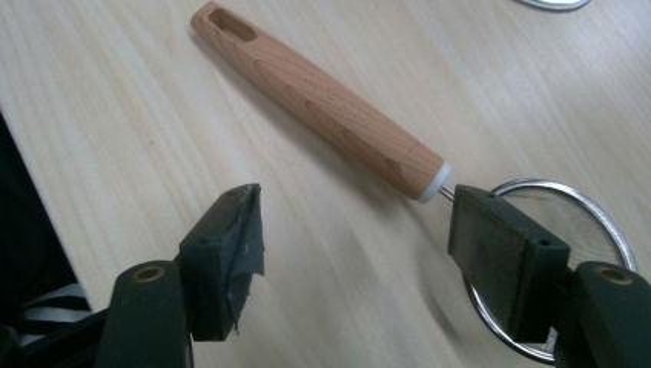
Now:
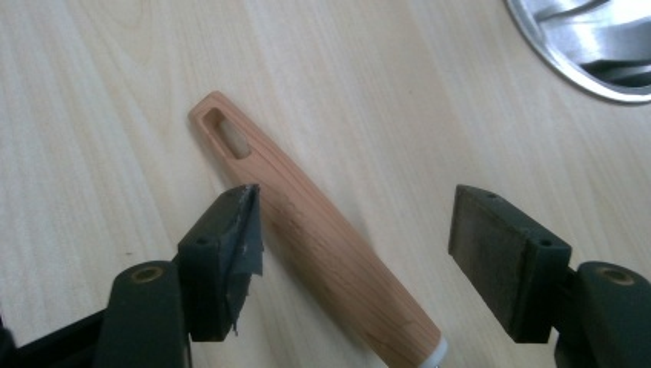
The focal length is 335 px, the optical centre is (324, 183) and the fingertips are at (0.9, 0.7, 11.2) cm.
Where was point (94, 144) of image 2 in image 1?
[105, 54]
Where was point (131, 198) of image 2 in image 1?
[147, 98]
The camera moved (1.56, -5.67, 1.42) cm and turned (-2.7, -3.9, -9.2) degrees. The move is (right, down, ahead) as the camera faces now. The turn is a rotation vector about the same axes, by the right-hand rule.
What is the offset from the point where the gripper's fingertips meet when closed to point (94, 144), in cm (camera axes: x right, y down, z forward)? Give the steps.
In image 1: (105, 54)
Lens distortion: small
Without the rotation = (105, 54) rotated by (2.7, 3.9, 9.2) degrees = (156, 10)
Disparity in y = 10 - 144 = -134 px
Pixels from centre = 10 - 183 = -173 px
Depth = (focal length * move down - pixels from centre * move ahead) / disparity = (335 * (-5.67) - (-173) * 1.42) / (-134) = (-1899.45 - (-245.66)) / (-134) = -1653.79 / (-134) = 12.3 cm
Right of the camera ≈ -8.6 cm
Down from the camera ≈ -1.4 cm
Offset = (right, down, depth) - fingertips = (-8.6, -1.4, 12.3) - (0.9, 0.7, 11.2) = (-9.5, -2.1, 1.1) cm
Between the fingers? no
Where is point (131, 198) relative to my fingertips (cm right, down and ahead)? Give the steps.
In image 1: (147, 98)
Lens distortion: small
Without the rotation = (147, 98) rotated by (2.7, 3.9, 9.2) degrees = (189, 59)
Disparity in y = 59 - 198 = -139 px
Pixels from centre = 59 - 183 = -124 px
Depth = (focal length * move down - pixels from centre * move ahead) / disparity = (335 * (-5.67) - (-124) * 1.42) / (-139) = (-1899.45 - (-176.08)) / (-139) = -1723.37 / (-139) = 12.4 cm
Right of the camera = (x - centre x) * depth / focal length = (131 - 324) * 12.4 / 335 = -7.1 cm
Down from the camera = (y - centre y) * depth / focal length = (198 - 183) * 12.4 / 335 = 0.6 cm
Offset = (right, down, depth) - fingertips = (-7.1, 0.6, 12.4) - (0.9, 0.7, 11.2) = (-8.0, -0.1, 1.2) cm
Between the fingers? no
